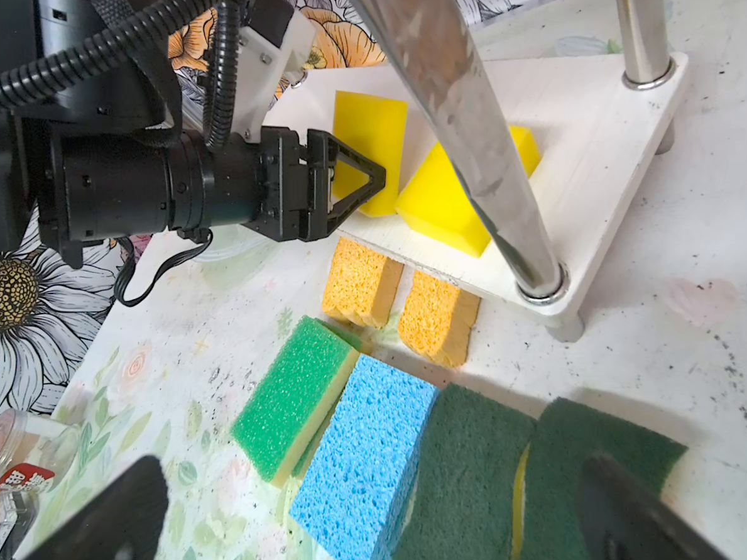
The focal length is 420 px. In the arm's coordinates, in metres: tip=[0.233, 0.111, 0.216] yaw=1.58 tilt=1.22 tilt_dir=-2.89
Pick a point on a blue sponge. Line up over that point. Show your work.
Blue sponge: at (352, 501)
Spot straight below the gripper: (564, 548)
Error right in the picture ~ -0.131 m
Error up in the picture ~ 0.031 m
Picture right, in the arm's axes = (cos(yaw), sin(yaw)) = (cos(1.58), sin(1.58)) = (-0.009, 1.000)
Picture up, in the arm's axes = (-sin(yaw), cos(yaw)) = (-1.000, -0.009)
Move = error right * picture right + error up * picture up = -0.131 * (-0.009, 1.000) + 0.031 * (-1.000, -0.009) = (-0.030, -0.131) m
New position = tip + move = (0.233, 0.111) + (-0.030, -0.131) = (0.203, -0.020) m
Length of the move = sqrt((-0.030)**2 + (-0.131)**2) = 0.134 m
Lined up already (within 0.02 m)? 0.134 >= 0.02, so no
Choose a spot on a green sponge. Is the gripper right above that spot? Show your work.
Green sponge: at (456, 540)
Spot straight below the gripper: (564, 548)
Error right in the picture ~ -0.060 m
Error up in the picture ~ 0.007 m
Picture right, in the arm's axes = (cos(yaw), sin(yaw)) = (cos(1.58), sin(1.58)) = (-0.009, 1.000)
Picture up, in the arm's axes = (-sin(yaw), cos(yaw)) = (-1.000, -0.009)
Move = error right * picture right + error up * picture up = -0.060 * (-0.009, 1.000) + 0.007 * (-1.000, -0.009) = (-0.006, -0.060) m
New position = tip + move = (0.233, 0.111) + (-0.006, -0.060) = (0.227, 0.051) m
Length of the move = sqrt((-0.006)**2 + (-0.060)**2) = 0.060 m
Lined up (within 0.02 m)? 0.060 >= 0.02, so no
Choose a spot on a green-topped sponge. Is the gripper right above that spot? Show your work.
Green-topped sponge: at (293, 399)
Spot straight below the gripper: (564, 548)
Error right in the picture ~ -0.185 m
Error up in the picture ~ 0.104 m
Picture right, in the arm's axes = (cos(yaw), sin(yaw)) = (cos(1.58), sin(1.58)) = (-0.009, 1.000)
Picture up, in the arm's axes = (-sin(yaw), cos(yaw)) = (-1.000, -0.009)
Move = error right * picture right + error up * picture up = -0.185 * (-0.009, 1.000) + 0.104 * (-1.000, -0.009) = (-0.102, -0.186) m
New position = tip + move = (0.233, 0.111) + (-0.102, -0.186) = (0.131, -0.075) m
Length of the move = sqrt((-0.102)**2 + (-0.186)**2) = 0.212 m
Lined up (within 0.02 m)? 0.212 >= 0.02, so no
